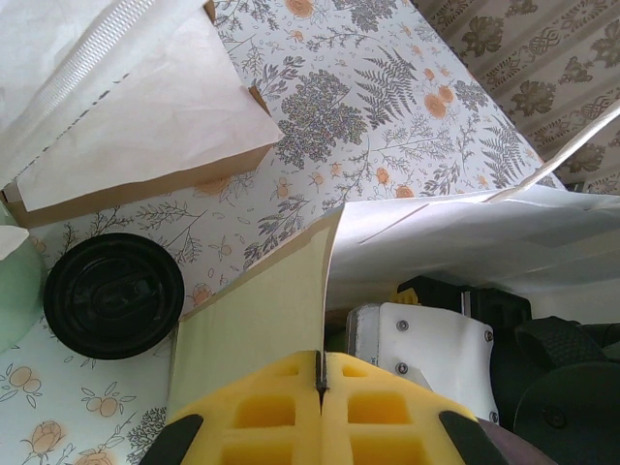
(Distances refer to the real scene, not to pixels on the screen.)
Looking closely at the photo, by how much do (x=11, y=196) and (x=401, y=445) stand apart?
0.929 feet

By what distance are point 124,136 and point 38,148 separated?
0.21 metres

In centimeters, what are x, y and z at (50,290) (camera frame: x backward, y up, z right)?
(-25.3, -3.9, -17.8)

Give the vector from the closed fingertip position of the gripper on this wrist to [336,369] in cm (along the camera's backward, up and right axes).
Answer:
(1.3, 0.5, 0.3)

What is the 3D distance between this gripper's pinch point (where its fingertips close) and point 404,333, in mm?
96

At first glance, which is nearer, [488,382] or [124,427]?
[488,382]

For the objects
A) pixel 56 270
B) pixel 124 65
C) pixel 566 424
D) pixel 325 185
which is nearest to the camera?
pixel 124 65

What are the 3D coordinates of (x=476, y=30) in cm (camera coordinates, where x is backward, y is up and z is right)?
(-64.5, 35.0, 28.1)

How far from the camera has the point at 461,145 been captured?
559 millimetres

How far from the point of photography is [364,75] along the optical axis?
1.666ft

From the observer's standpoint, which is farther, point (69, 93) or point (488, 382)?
point (488, 382)

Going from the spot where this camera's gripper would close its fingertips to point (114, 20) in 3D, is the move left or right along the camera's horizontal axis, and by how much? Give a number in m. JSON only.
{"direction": "left", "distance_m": 0.037}

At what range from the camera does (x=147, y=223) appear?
326 mm

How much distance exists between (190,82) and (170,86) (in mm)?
18

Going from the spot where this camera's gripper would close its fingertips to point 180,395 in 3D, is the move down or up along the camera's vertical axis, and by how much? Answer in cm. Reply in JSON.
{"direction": "down", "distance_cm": 7.6}

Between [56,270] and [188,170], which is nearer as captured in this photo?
[56,270]

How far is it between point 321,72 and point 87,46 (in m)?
0.44

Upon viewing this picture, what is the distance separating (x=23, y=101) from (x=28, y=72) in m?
0.03

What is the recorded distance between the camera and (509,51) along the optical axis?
2.085ft

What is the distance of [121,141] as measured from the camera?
0.28 meters

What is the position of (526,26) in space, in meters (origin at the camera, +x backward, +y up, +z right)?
(-0.599, 0.331, 0.342)

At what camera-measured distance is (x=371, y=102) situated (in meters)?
0.50

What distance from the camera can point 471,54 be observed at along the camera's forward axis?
0.68 meters

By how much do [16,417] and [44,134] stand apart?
256 millimetres

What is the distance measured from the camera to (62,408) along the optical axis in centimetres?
26.4

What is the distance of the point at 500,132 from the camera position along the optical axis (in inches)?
24.29

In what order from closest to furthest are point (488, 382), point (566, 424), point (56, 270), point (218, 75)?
point (566, 424) → point (488, 382) → point (56, 270) → point (218, 75)
